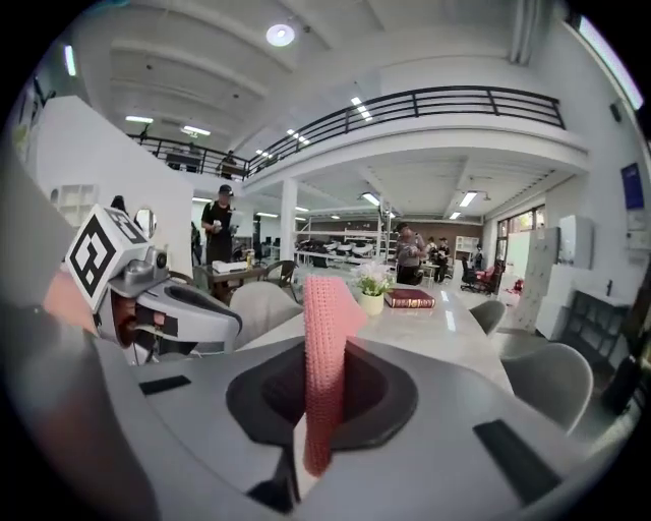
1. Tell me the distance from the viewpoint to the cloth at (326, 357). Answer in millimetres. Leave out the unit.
71
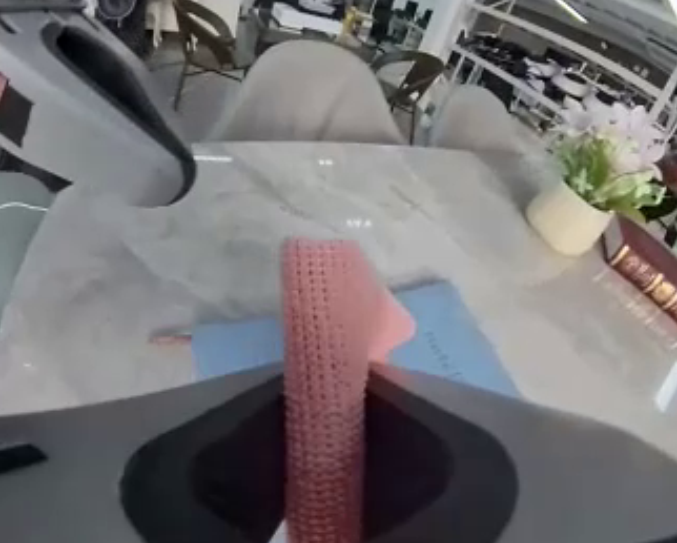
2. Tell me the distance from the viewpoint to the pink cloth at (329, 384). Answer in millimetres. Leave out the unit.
81
